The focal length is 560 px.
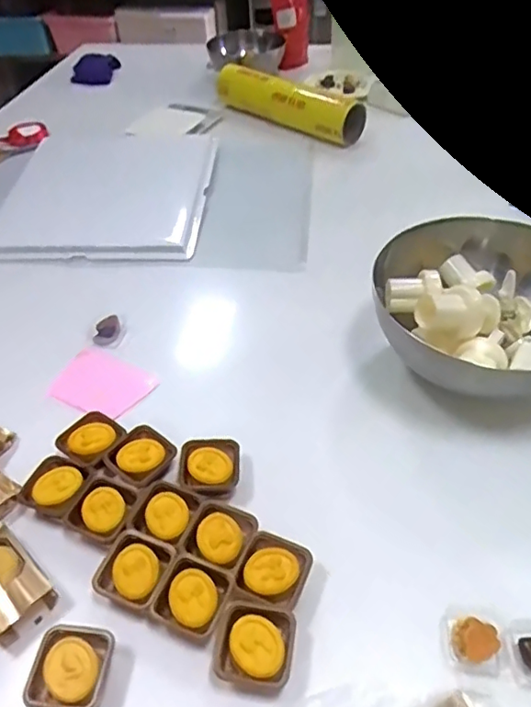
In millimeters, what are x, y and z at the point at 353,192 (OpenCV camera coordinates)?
(167, -307, 1063)

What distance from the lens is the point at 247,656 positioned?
47.5 cm

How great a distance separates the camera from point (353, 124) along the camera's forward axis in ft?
3.709

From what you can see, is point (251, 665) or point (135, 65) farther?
point (135, 65)

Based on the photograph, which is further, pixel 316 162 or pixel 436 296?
pixel 316 162

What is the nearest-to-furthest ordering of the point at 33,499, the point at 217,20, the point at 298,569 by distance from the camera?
1. the point at 298,569
2. the point at 33,499
3. the point at 217,20

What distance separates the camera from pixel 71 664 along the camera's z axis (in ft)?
1.561

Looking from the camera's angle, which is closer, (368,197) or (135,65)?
(368,197)

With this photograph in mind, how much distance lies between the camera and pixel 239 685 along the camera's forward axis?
0.468m

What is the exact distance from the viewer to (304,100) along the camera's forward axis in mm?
1142

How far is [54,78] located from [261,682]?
4.702 ft

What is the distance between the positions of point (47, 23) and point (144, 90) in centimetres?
135.4

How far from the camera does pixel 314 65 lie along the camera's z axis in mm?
1592

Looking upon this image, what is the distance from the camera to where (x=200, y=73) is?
53.06 inches

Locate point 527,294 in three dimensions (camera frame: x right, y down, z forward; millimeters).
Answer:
(323, -73, 687)

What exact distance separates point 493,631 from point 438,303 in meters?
0.332

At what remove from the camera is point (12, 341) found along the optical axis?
124.5 cm

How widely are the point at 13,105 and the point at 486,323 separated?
125.9 centimetres

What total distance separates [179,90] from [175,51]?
0.081 meters

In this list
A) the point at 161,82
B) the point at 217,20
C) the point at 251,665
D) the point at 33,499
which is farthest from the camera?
the point at 217,20

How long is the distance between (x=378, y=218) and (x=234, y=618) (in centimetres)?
76.1

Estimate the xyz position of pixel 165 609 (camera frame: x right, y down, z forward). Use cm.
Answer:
(-9.3, 24.0, 52.3)

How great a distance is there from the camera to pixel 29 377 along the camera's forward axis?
1.317m
